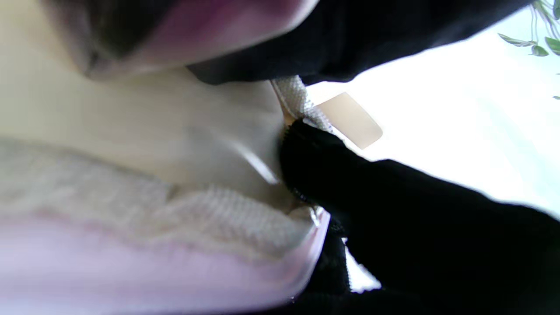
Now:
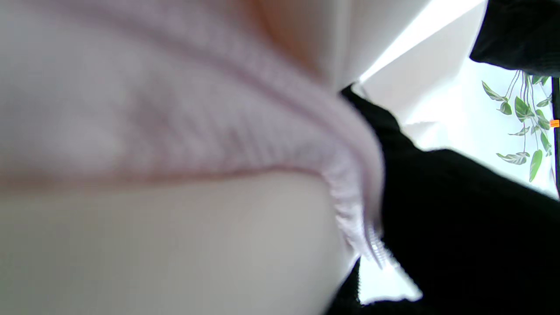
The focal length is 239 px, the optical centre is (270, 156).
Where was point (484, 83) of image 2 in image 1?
[501, 34]
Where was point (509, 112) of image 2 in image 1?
[545, 53]
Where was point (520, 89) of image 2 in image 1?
[546, 29]
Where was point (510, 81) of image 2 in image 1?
[530, 24]
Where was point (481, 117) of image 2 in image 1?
[517, 67]
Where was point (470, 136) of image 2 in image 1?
[514, 88]
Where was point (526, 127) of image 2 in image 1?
out of view
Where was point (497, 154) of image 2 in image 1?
[555, 99]
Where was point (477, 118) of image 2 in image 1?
[512, 69]
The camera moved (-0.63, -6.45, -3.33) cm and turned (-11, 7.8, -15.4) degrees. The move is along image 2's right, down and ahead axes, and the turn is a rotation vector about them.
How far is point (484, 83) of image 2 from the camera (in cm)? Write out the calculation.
In image 1: (501, 34)
Lens distortion: too large to triangulate
Depth by eye ≈ 66.2 cm
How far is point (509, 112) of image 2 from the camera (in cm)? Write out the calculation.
In image 1: (545, 53)
Lens distortion: too large to triangulate
Depth by eye ≈ 68.0 cm
